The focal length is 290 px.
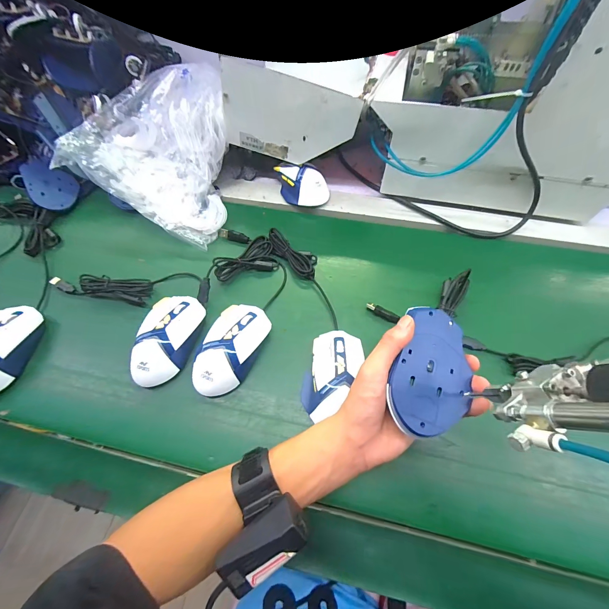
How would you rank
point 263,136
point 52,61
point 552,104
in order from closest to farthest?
1. point 552,104
2. point 263,136
3. point 52,61

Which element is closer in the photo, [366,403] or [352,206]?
[366,403]

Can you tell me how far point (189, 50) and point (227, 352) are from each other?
0.746m

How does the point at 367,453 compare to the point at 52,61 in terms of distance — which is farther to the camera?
the point at 52,61

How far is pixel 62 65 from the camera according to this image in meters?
0.522

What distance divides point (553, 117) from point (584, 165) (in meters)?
0.094

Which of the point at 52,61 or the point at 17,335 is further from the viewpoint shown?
the point at 52,61

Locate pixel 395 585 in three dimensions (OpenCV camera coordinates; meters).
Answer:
(0.084, 0.260, 0.266)

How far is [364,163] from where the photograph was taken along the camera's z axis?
1.868 ft

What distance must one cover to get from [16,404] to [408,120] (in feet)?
2.123

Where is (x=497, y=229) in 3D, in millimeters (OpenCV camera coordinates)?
(313, -121, 466)

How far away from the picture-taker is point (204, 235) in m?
0.476

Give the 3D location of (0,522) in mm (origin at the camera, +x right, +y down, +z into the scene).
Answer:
(-1031, 738, 976)

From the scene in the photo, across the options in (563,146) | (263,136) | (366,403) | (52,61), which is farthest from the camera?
(52,61)

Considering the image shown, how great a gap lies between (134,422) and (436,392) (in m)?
0.348

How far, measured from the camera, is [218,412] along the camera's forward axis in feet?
1.132

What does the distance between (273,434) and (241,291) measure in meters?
0.206

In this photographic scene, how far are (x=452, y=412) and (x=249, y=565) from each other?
7.74 inches

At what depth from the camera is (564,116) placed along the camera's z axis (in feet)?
1.147

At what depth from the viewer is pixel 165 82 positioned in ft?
1.700

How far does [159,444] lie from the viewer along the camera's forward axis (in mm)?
337

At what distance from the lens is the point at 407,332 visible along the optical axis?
0.255m

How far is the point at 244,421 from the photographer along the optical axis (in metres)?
0.339
